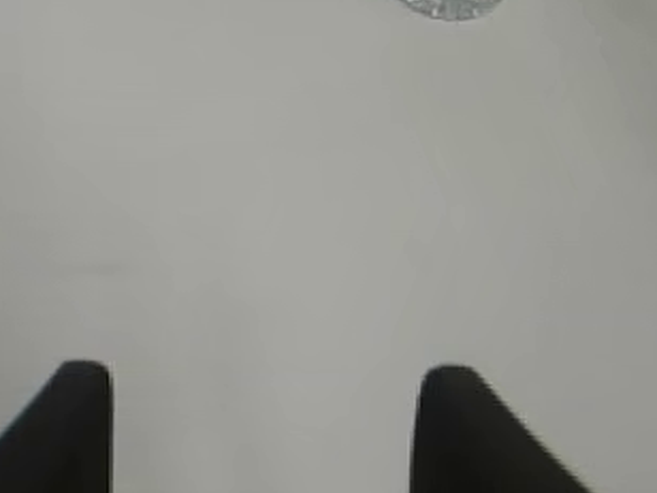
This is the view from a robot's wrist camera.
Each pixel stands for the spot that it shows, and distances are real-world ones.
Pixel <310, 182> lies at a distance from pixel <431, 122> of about 68 millimeters.
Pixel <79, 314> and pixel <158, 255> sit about 41 millimeters from each other.
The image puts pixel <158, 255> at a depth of 427 millimeters.
